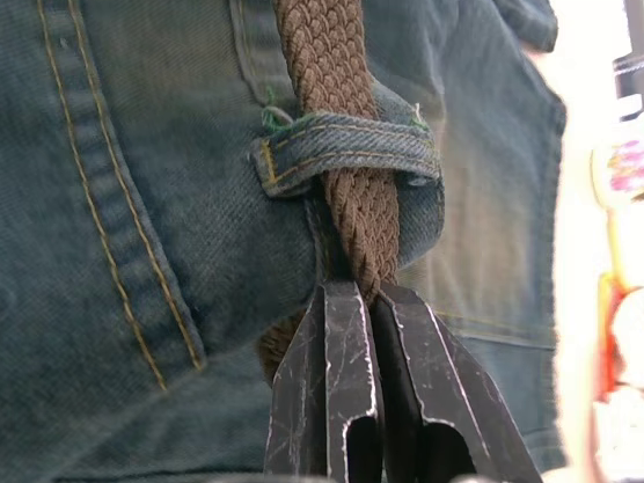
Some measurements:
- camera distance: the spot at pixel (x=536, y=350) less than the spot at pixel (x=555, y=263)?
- Yep.
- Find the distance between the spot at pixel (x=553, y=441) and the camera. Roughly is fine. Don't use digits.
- Twenty-eight centimetres.
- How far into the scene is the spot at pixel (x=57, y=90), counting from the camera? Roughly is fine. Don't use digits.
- Eleven centimetres.
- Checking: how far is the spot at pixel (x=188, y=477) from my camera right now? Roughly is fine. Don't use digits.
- Twelve centimetres.
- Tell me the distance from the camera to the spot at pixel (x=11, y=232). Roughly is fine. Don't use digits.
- Ten centimetres.
